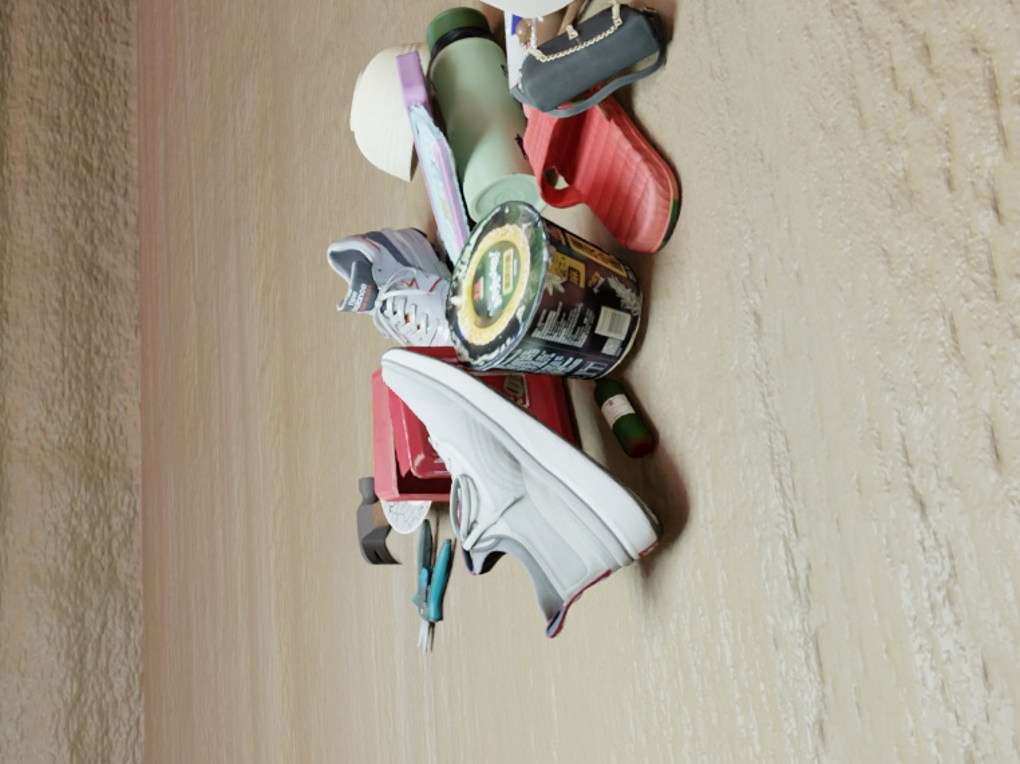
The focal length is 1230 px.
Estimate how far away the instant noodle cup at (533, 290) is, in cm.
97.7
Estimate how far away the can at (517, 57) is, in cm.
113.8
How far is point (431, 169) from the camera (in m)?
1.177
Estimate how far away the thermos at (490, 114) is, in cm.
117.2
